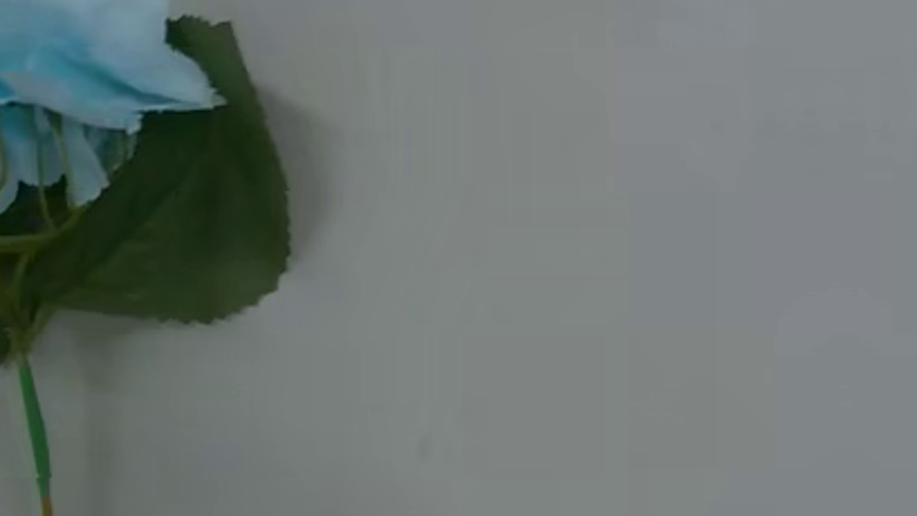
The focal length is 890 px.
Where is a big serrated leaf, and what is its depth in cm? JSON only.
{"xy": [200, 212], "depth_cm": 25.5}
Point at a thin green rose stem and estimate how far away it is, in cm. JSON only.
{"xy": [34, 420], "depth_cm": 29.5}
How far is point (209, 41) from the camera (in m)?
0.23
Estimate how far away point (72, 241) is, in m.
0.24
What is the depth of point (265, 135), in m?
0.25
